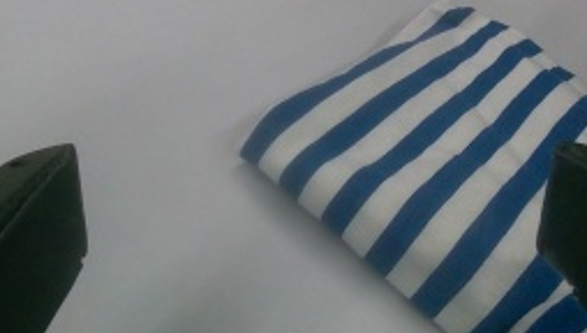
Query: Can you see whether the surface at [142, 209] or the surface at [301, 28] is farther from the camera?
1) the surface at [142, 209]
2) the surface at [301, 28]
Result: 2
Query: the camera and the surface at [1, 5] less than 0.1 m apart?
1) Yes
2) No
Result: 2
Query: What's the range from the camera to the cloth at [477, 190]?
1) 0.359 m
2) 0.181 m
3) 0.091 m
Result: 2
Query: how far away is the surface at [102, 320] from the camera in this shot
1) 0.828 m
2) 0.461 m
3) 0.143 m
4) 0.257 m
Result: 3
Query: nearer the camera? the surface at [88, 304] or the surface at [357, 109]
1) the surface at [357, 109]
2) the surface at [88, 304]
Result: 2
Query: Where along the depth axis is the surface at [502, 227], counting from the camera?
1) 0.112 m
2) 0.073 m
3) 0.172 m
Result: 3
